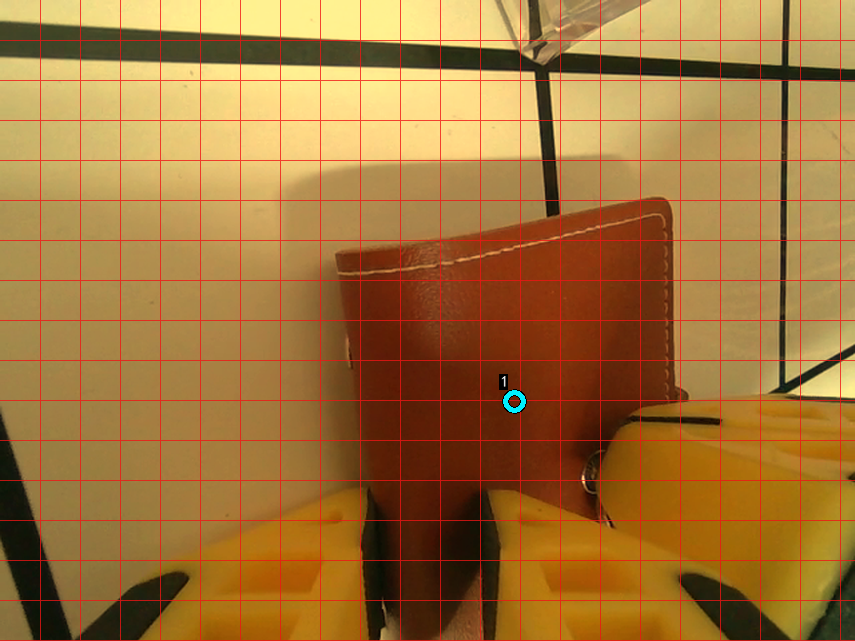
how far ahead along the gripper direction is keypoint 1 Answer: 0.6 cm
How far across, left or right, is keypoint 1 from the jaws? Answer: 1.4 cm right
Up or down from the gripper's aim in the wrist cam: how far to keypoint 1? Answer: 2.0 cm up
